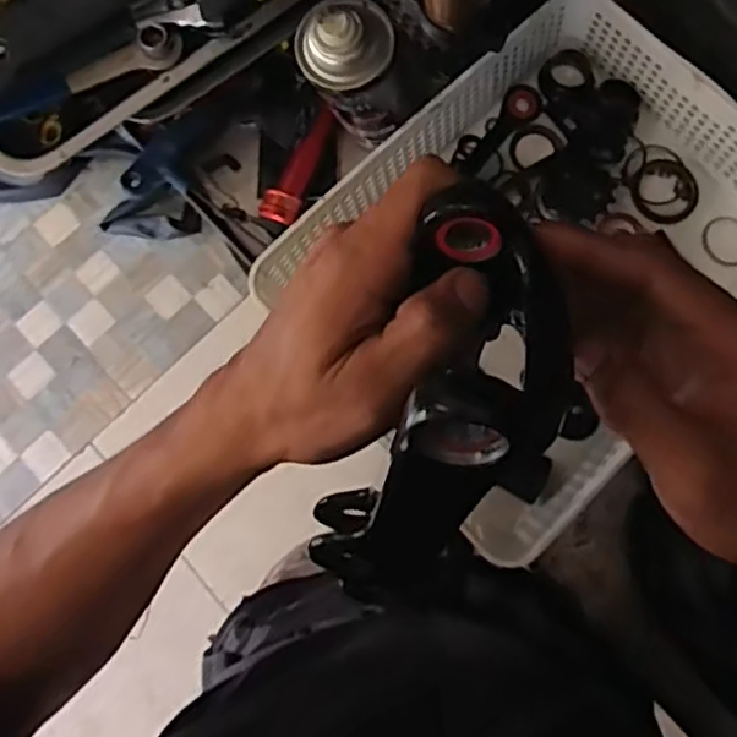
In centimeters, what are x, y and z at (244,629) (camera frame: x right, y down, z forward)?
(-7.9, 16.4, 59.9)

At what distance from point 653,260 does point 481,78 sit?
1.011 ft

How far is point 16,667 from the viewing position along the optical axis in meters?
0.382

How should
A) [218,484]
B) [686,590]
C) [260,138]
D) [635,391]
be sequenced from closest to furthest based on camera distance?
[635,391] → [218,484] → [686,590] → [260,138]

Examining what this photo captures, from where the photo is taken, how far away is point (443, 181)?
27.0cm

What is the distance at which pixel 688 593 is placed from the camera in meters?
0.555

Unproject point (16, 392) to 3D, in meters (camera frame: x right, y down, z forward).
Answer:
(-0.633, 0.013, 1.544)

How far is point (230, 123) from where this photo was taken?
2.001ft

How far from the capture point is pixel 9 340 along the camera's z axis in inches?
60.28

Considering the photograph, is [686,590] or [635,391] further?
[686,590]

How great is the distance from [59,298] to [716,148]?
130.1 cm

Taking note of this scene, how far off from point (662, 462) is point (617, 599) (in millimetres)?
342

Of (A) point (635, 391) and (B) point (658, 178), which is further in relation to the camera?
(B) point (658, 178)

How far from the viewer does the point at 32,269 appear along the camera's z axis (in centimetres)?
152.4

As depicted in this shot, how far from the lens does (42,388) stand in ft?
5.079

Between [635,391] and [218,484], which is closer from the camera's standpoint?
[635,391]

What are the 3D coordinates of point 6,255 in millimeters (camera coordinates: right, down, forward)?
(-682, -241, 1547)

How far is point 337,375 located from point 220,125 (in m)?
0.400

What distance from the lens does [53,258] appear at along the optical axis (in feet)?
5.003

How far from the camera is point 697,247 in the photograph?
55.1cm

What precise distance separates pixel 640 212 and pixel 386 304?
0.356 metres

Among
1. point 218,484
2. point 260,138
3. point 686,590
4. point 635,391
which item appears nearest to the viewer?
point 635,391

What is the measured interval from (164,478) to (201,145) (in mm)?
356
